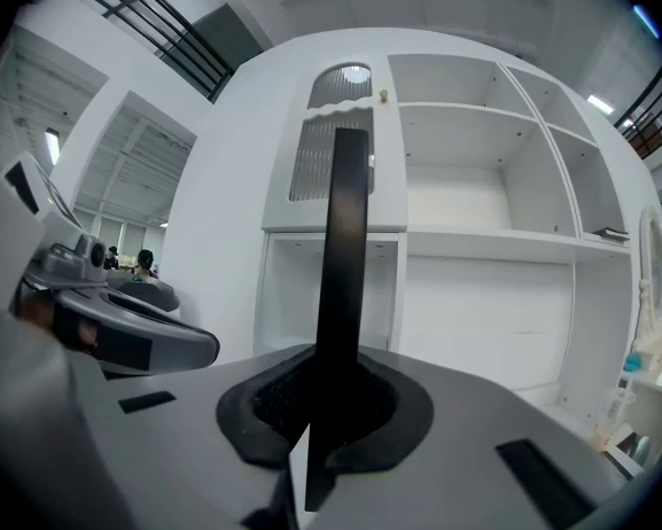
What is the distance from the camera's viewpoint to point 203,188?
95.2 centimetres

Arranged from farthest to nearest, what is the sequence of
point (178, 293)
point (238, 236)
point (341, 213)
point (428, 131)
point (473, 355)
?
1. point (178, 293)
2. point (238, 236)
3. point (473, 355)
4. point (428, 131)
5. point (341, 213)

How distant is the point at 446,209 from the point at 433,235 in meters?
0.295

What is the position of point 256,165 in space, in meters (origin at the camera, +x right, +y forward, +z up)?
(-0.393, 0.791, 0.518)

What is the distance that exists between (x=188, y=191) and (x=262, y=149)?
75.6 cm

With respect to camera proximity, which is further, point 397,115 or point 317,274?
point 317,274

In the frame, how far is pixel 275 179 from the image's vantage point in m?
0.369

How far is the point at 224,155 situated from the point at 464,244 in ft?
4.456

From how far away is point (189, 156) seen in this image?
1174 millimetres

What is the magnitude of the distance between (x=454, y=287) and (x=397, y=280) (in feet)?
1.031

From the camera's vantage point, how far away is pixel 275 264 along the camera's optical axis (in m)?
0.380

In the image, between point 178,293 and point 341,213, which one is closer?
point 341,213

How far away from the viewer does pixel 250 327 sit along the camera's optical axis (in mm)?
680

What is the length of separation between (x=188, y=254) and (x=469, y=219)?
4.629ft

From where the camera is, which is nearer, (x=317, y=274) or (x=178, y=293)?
(x=317, y=274)

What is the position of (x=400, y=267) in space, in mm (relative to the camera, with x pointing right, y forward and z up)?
(118, 279, -5)

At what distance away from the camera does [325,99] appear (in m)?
0.362

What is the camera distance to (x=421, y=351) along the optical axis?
1.512 ft

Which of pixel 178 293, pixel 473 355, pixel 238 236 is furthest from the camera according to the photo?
pixel 178 293

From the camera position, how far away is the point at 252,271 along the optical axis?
27.85 inches

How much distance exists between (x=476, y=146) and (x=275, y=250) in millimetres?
639

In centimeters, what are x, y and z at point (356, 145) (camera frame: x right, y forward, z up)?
(1.4, 8.1, 6.5)

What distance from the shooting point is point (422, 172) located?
0.512 m
